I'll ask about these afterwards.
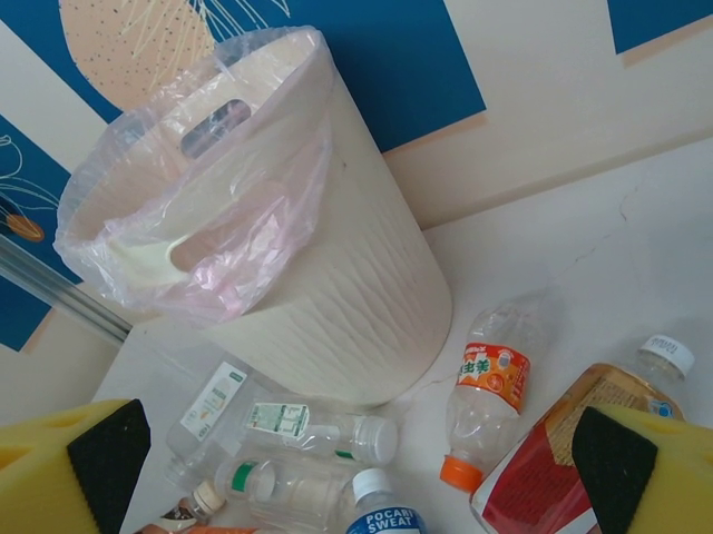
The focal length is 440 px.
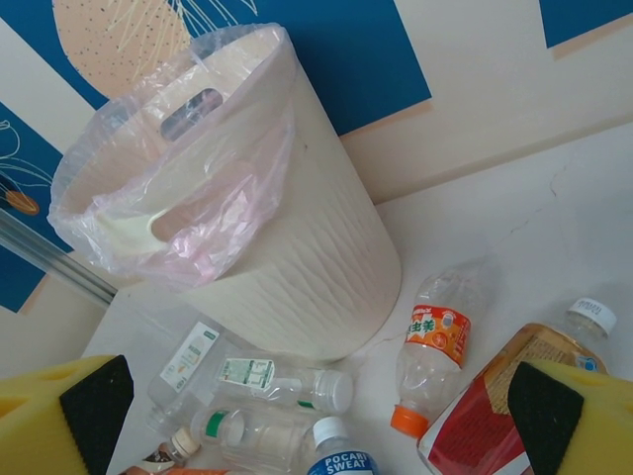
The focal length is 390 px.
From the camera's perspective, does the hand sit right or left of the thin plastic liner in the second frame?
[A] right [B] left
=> A
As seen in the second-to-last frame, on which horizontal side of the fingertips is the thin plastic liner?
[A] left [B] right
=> A
